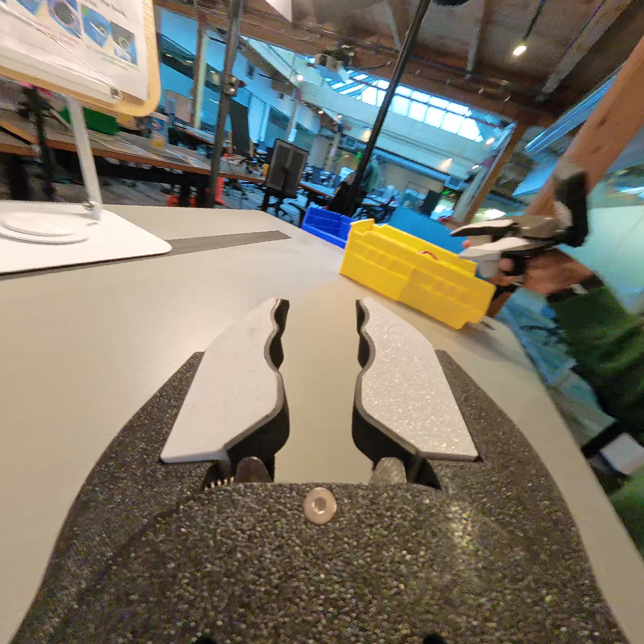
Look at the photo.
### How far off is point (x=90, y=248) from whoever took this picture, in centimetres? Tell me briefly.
Relative to the camera, point (x=90, y=248) sits at a depth of 31.3 centimetres.

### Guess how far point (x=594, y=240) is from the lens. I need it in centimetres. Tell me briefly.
The range from the camera to point (x=594, y=240) is 351.7 centimetres.

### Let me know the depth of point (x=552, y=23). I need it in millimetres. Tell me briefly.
The camera sees point (x=552, y=23) at a depth of 3337 millimetres.

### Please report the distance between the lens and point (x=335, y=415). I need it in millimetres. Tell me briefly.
The estimated depth of point (x=335, y=415) from the camera is 233 millimetres.

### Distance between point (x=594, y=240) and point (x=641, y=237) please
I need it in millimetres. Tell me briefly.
Straight-line distance, point (x=594, y=240) to point (x=641, y=237): 895 millimetres.

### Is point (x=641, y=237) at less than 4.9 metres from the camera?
Yep

